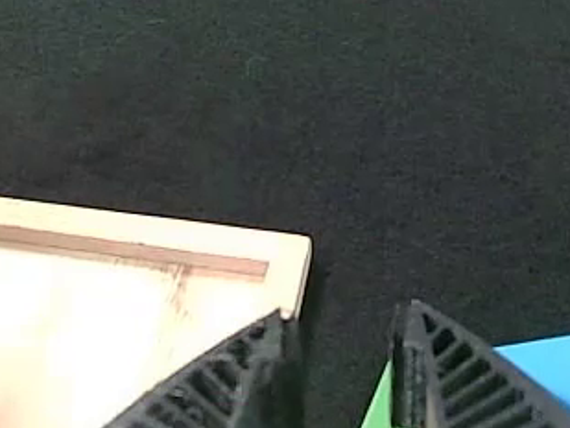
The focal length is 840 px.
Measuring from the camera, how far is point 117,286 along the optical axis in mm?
236

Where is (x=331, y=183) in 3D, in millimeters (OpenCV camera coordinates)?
(14, -9, 260)

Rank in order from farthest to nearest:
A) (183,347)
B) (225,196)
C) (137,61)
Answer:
(137,61) > (225,196) > (183,347)

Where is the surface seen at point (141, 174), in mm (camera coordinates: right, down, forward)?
(-45, -13, 266)

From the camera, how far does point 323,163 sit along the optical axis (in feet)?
0.871

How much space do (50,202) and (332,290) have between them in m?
0.091

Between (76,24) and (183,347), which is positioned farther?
(76,24)

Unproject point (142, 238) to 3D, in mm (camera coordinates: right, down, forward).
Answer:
(-40, 7, 240)

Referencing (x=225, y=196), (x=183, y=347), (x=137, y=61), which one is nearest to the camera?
(x=183, y=347)

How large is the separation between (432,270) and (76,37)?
0.524 ft

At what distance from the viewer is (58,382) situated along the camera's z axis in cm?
21.9

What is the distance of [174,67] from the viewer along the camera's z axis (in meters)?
0.298

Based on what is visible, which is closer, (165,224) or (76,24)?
(165,224)

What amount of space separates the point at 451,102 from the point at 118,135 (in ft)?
0.364

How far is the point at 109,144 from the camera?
10.81 inches

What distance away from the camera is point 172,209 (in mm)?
256

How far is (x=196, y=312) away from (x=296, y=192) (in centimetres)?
5.2

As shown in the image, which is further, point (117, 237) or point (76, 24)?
point (76, 24)

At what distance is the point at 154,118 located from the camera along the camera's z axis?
0.923 ft

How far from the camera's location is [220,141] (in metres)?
0.274

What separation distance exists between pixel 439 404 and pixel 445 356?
1.0 cm

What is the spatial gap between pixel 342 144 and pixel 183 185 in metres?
0.052

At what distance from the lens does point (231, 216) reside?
9.96 inches
